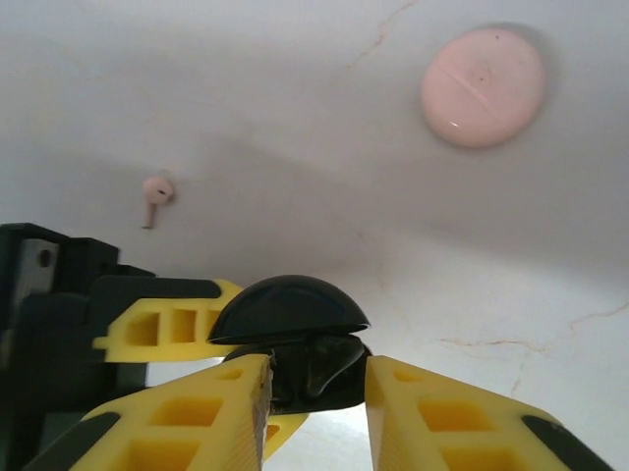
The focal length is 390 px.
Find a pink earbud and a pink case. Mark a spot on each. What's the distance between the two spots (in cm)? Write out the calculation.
Pink earbud: at (155, 193), depth ~ 22.4 cm
Pink case: at (484, 86), depth ~ 15.7 cm
Offset in the image plane ~ 16.6 cm
Depth offset = 22.4 - 15.7 = 6.7 cm
Distance = sqrt(offset in the image plane**2 + depth offset**2) = sqrt(16.6**2 + 6.7**2) = 17.9 cm
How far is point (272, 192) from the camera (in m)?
0.209
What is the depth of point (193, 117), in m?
0.226
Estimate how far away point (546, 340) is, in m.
0.168
